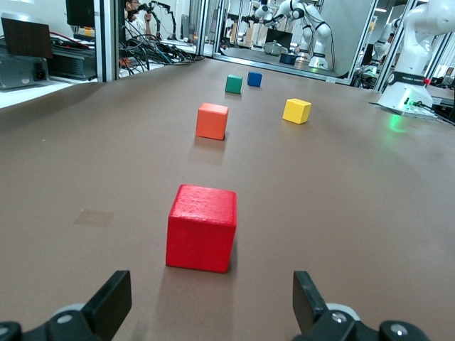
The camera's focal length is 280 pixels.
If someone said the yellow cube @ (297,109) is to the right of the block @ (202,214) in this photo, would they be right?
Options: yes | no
yes
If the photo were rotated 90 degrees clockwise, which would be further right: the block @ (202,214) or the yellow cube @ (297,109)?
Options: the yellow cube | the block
the yellow cube
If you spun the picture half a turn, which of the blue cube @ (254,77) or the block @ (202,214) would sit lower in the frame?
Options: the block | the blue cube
the blue cube
